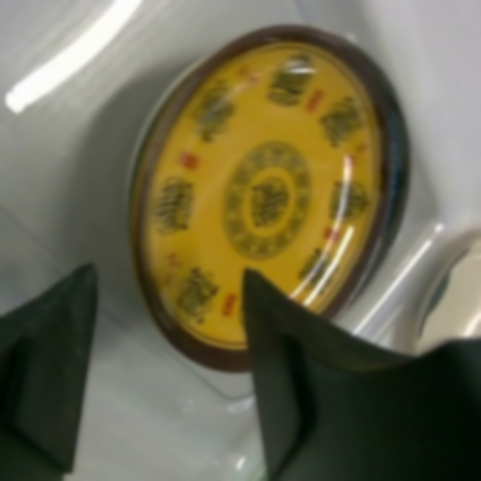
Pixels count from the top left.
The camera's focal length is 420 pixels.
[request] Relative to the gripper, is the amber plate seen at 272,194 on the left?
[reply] no
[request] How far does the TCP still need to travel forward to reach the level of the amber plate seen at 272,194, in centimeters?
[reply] 5.9cm
